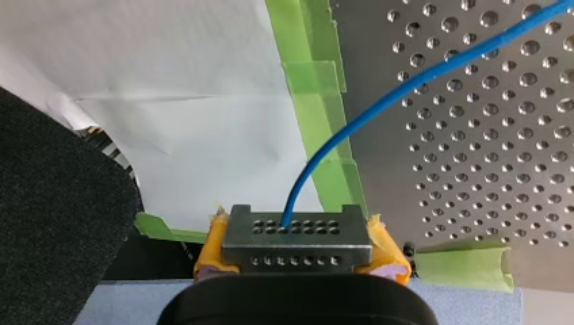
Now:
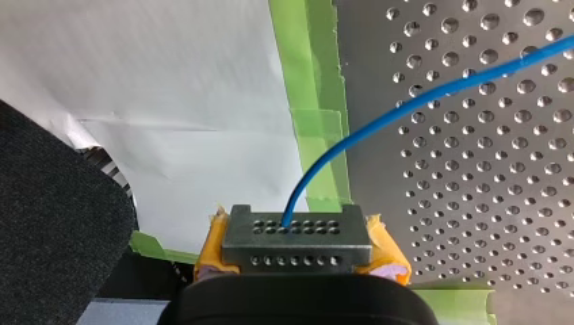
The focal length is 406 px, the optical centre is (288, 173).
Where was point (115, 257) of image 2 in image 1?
[121, 239]
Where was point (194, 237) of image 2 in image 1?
[200, 214]
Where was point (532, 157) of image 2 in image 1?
[542, 95]
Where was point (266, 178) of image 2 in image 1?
[264, 143]
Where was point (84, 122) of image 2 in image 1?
[80, 101]
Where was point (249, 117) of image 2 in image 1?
[242, 77]
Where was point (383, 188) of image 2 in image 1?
[386, 144]
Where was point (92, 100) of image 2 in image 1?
[85, 77]
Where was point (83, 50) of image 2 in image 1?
[70, 22]
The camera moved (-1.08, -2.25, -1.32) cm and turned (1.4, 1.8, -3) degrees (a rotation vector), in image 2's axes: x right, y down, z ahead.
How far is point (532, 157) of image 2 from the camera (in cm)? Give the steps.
Match in image 1: (542, 95)
Lens distortion: small
Corrected for the turn = (542, 95) rotated by (-1.4, -1.8, 3) degrees = (527, 119)
Disparity in y = 119 - 157 = -38 px
Pixels from centre = 119 - 173 = -54 px
Depth = (focal length * move down - pixels from centre * move ahead) / disparity = (406 * (-2.25) - (-54) * (-1.32)) / (-38) = (-913.5 - 71.28) / (-38) = -984.78 / (-38) = 25.9 cm
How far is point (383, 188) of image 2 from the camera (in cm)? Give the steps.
Match in image 1: (386, 144)
Lens distortion: small
Corrected for the turn = (386, 144) rotated by (-1.4, -1.8, 3) degrees = (374, 159)
Disparity in y = 159 - 188 = -29 px
Pixels from centre = 159 - 173 = -14 px
Depth = (focal length * move down - pixels from centre * move ahead) / disparity = (406 * (-2.25) - (-14) * (-1.32)) / (-29) = (-913.5 - 18.48) / (-29) = -931.98 / (-29) = 32.1 cm
